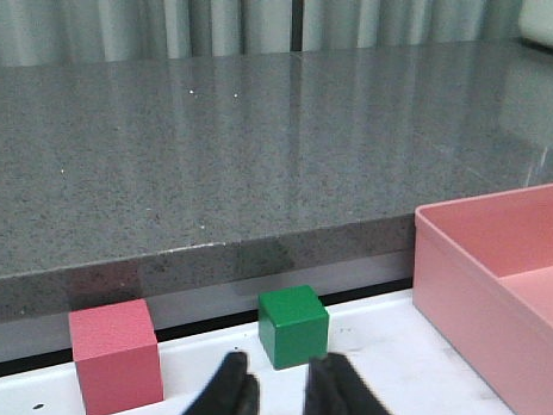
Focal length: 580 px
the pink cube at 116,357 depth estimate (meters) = 0.428
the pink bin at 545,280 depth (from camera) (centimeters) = 62.5
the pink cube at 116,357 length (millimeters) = 83
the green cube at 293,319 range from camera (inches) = 19.0
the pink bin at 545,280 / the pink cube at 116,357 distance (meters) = 0.447
